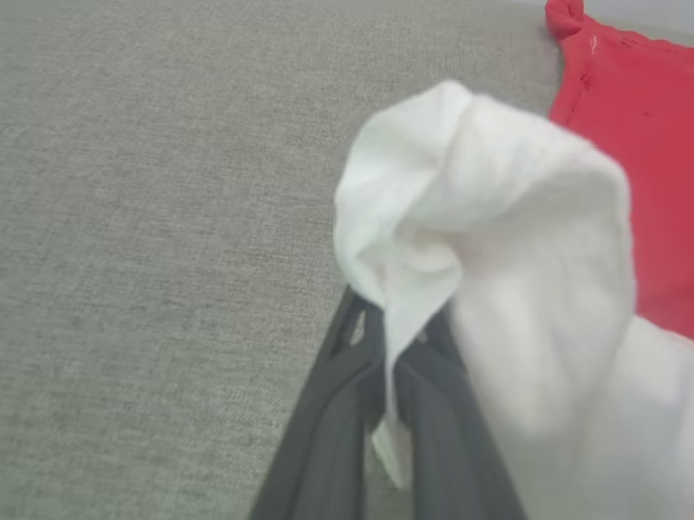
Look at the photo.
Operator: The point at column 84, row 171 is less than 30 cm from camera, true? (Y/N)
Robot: Y
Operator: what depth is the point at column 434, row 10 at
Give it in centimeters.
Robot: 33.0 cm
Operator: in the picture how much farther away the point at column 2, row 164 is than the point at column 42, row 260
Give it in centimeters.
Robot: 2.8 cm
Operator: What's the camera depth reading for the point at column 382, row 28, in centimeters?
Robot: 30.3 cm
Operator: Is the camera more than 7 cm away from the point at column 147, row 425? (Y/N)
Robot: Y
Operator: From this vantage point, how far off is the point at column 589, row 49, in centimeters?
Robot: 28.3 cm
